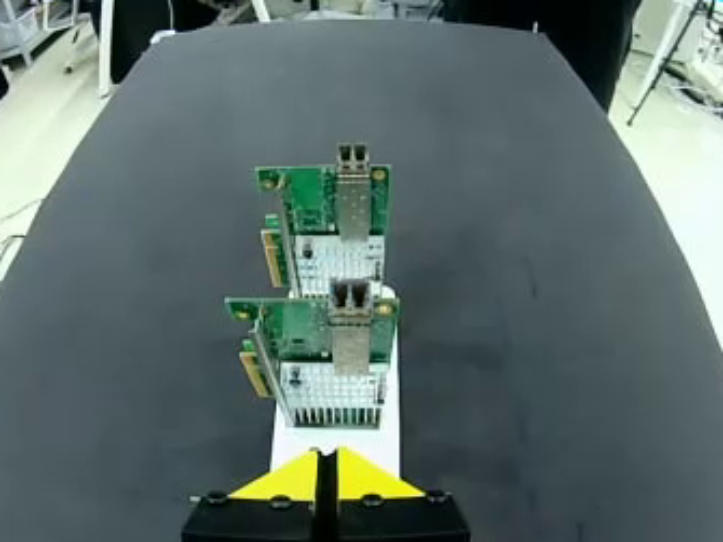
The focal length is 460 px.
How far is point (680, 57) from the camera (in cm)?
229.7
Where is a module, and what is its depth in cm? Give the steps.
Position in the image: (329, 229)
Edge pixels: (265, 225), (388, 216)
Size in the image = sqrt((388 - 265)**2 + (225 - 216)**2) = 123 px
Physical size ~ 6.5 cm
Distance from the camera = focal length * physical size / size in the image = 460 * 6.5 / 123 = 24.3 cm
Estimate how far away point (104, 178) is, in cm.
44.7
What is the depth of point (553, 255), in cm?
35.6
